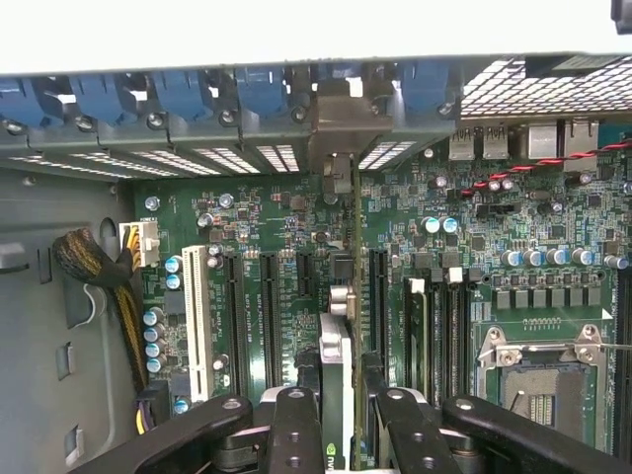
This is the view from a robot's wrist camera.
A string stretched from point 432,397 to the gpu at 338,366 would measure 0.120 m.
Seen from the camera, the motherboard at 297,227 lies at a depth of 0.220 m.
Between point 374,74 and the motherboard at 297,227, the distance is 0.125 m.
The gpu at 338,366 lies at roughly 0.132 m from the camera.
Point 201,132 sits 0.110 m from the camera.
